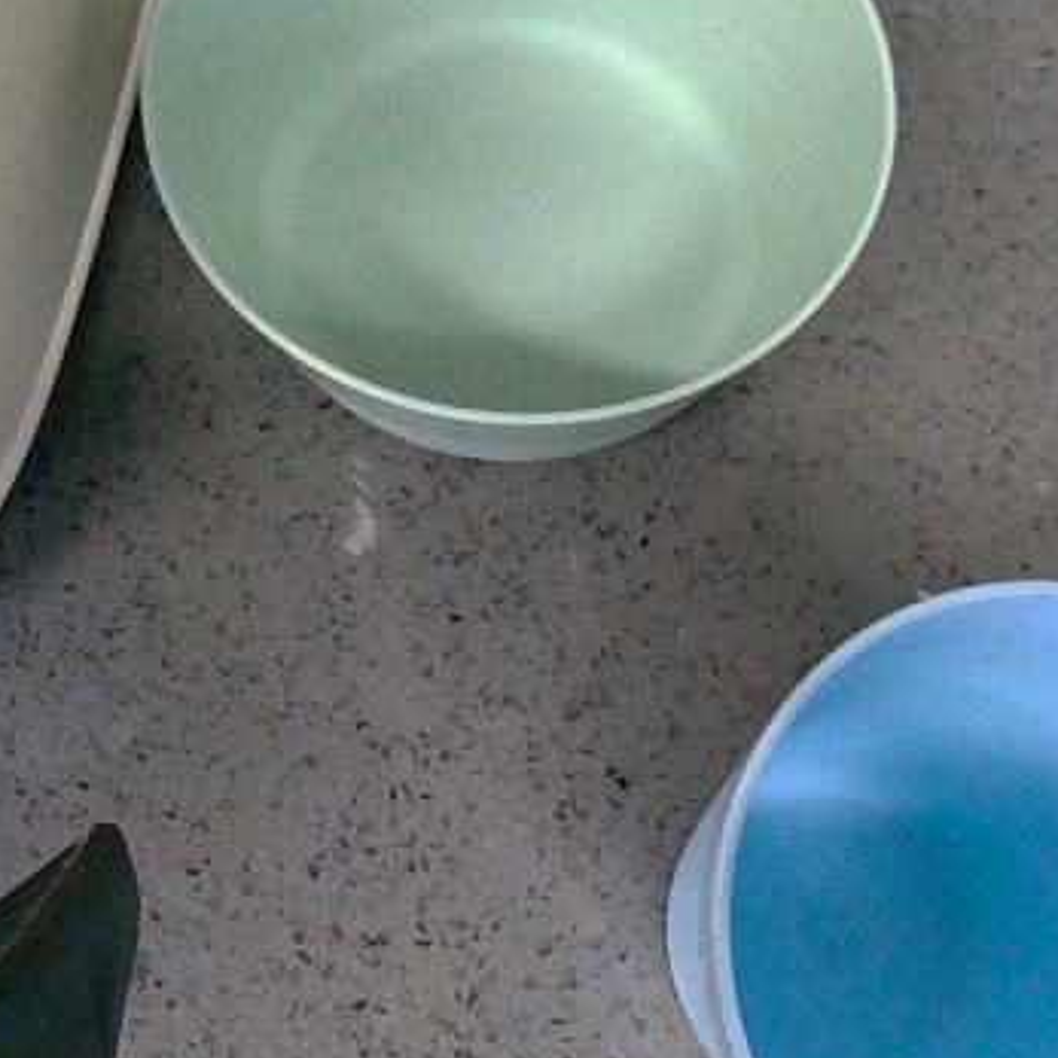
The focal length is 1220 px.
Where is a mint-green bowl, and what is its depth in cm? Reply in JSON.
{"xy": [525, 147], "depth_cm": 23.7}
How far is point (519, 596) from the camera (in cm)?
21.8
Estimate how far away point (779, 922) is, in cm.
20.3
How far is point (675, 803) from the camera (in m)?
0.21
